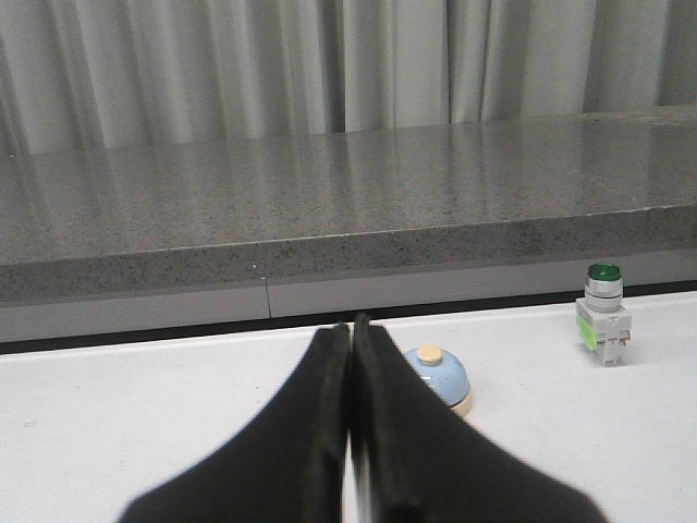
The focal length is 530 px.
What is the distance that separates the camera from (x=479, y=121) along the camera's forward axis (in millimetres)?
1098

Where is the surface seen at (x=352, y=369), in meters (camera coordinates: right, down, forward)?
(0.001, 0.028, 0.112)

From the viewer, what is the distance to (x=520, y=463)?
6.7 centimetres

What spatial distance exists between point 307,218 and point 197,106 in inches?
25.15

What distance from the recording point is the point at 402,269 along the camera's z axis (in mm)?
542

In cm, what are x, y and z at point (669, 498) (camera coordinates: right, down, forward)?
(19.0, 15.5, 31.9)

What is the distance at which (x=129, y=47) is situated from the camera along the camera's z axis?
1.074 metres

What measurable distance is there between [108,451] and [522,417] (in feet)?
1.004

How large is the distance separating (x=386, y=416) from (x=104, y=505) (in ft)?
1.145

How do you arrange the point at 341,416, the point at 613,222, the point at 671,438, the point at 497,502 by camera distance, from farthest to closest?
1. the point at 613,222
2. the point at 671,438
3. the point at 341,416
4. the point at 497,502

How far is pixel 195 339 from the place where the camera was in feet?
1.773

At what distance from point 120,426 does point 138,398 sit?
0.034 meters

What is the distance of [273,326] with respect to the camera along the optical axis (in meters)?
0.576

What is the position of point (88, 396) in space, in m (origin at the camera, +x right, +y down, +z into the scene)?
(-0.224, 0.137, 0.463)

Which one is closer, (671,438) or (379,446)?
(379,446)

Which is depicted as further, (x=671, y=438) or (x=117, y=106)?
(x=117, y=106)

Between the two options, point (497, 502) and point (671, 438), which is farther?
point (671, 438)

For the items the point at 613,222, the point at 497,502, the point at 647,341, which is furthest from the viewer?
the point at 613,222

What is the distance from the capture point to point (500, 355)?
1.550 ft

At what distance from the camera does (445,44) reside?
1.054m

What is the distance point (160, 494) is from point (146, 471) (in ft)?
1.190

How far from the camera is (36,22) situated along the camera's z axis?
1.027 metres

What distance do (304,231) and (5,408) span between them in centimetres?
29.8
